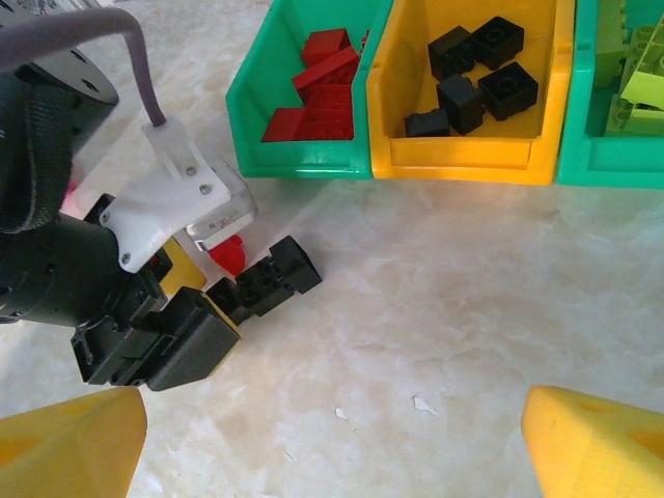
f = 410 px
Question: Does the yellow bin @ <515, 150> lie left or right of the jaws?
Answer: Right

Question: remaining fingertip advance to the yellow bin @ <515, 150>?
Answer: 19.0 cm

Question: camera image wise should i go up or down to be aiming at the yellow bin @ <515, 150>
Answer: Up

